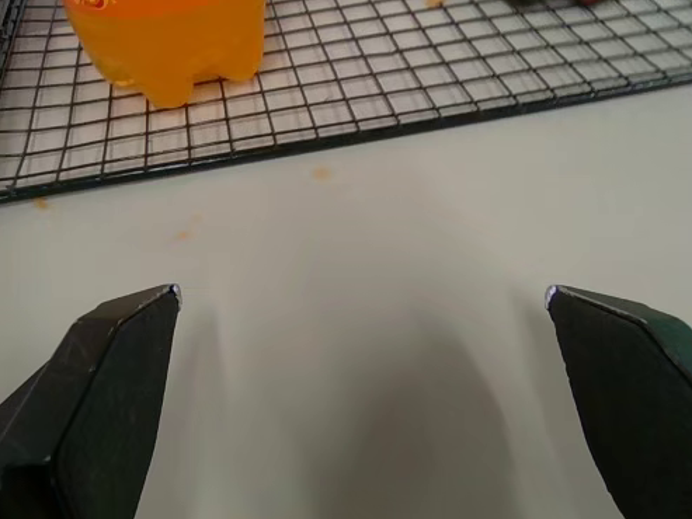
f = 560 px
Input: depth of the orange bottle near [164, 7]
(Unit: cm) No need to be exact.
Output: 16
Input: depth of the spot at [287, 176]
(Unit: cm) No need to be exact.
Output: 16
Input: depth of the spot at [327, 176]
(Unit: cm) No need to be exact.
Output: 16
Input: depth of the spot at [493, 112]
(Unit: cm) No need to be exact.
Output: 18
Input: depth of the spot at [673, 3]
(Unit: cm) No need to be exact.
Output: 22
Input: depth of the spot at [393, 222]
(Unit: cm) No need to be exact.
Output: 15
